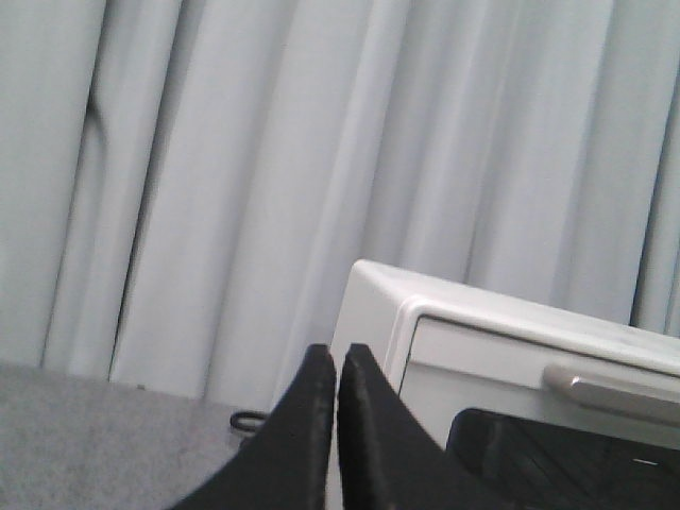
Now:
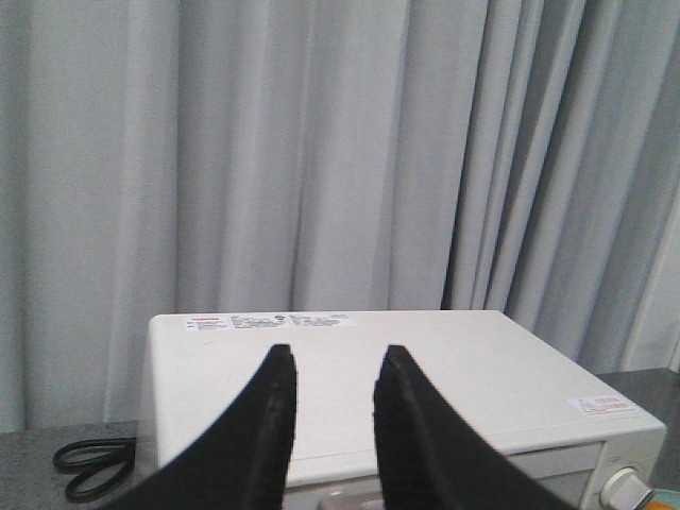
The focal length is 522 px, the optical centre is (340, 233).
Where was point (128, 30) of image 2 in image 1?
[355, 56]
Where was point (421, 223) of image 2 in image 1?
[601, 272]
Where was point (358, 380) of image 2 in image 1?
[565, 319]
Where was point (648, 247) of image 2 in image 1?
out of view
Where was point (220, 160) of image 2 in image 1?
[408, 179]
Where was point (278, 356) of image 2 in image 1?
on the gripper
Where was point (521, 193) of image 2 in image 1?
out of view
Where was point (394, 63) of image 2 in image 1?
[582, 101]
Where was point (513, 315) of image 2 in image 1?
out of view
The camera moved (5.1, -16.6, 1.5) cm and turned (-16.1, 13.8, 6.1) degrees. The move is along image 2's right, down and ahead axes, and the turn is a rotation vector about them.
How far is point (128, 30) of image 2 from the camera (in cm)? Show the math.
In image 1: (355, 56)
Lens distortion: small
Without the rotation = (355, 56) rotated by (16.1, -13.8, -6.1) degrees = (187, -133)
Shift in y = -133 − 30 = -163 px
Pixels from centre = -133 − 233 = -366 px
Depth = (focal length × move down − pixels from centre × move ahead) / shift = (522 × (-16.6) − (-366) × 1.5) / (-163) = (-8665.2 − (-549)) / (-163) = -8116.2 / (-163) = 49.8 cm
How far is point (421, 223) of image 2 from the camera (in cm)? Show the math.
In image 1: (601, 272)
Lens distortion: small
Without the rotation = (601, 272) rotated by (16.1, -13.8, -6.1) degrees = (457, 106)
Shift in y = 106 − 223 = -117 px
Pixels from centre = 106 − 233 = -127 px
Depth = (focal length × move down − pixels from centre × move ahead) / shift = (522 × (-16.6) − (-127) × 1.5) / (-117) = (-8665.2 − (-190.5)) / (-117) = -8474.7 / (-117) = 72.4 cm
